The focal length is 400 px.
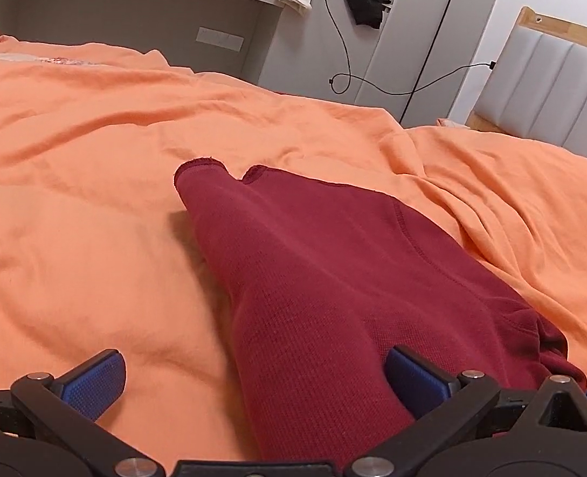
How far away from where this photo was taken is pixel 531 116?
117.2cm

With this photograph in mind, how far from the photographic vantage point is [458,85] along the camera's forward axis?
185.7 cm

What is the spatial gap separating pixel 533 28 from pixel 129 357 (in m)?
1.696

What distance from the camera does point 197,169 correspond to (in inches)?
9.55

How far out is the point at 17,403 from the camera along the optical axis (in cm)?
7.3

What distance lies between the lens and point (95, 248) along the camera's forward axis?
0.204 metres

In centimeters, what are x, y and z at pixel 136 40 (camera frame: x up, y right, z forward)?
(107.9, -82.1, 187.0)

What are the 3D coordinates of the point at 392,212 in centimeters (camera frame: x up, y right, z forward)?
(2.1, 7.9, 31.8)

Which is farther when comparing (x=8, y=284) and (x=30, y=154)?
(x=30, y=154)

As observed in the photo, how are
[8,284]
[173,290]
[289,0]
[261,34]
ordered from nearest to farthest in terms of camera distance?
[8,284] → [173,290] → [289,0] → [261,34]

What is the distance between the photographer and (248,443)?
149mm

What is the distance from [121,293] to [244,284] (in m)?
0.064

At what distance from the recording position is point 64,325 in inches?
6.11

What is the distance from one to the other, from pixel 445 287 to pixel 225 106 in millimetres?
381

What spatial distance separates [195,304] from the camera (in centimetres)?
20.0

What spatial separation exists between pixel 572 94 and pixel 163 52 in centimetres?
193.1

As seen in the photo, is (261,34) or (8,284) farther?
(261,34)

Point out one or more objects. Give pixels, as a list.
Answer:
- sweater (337, 271)
